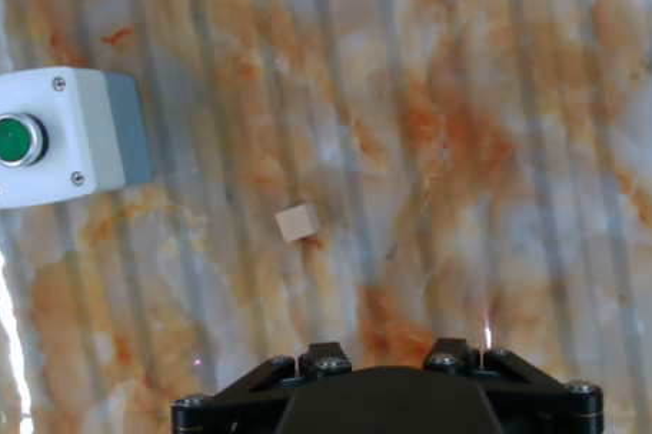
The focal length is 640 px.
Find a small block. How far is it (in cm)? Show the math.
Location: (298, 220)
Edge pixels: (281, 229), (316, 216)
Size in the image = √((316 − 281)² + (229 − 216)²) = 37 px
Actual size ≈ 2.4 cm
Depth = focal length × actual size / size in the image = 640 × 2.4 / 37 = 41.5 cm
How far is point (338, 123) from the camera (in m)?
0.419
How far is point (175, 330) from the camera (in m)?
0.444
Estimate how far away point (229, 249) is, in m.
0.435
